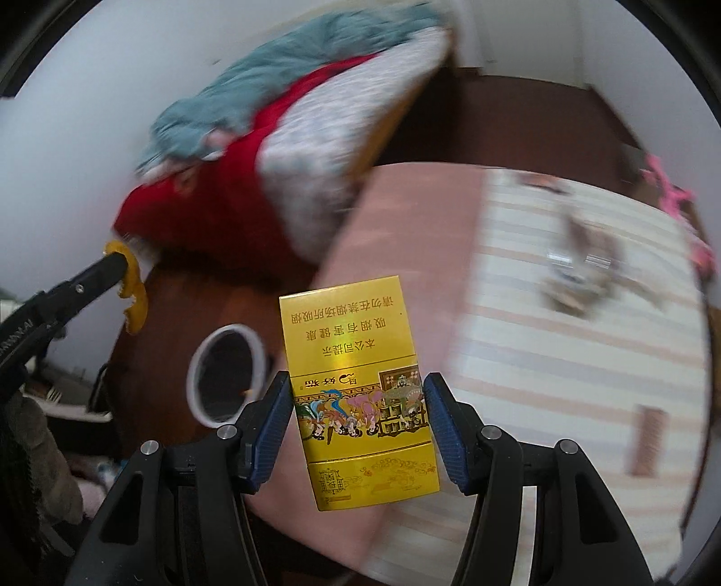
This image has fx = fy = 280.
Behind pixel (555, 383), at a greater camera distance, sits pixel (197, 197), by 48 cm.
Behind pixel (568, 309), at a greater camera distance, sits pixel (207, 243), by 65 cm.
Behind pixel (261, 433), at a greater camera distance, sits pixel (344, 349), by 4 cm.
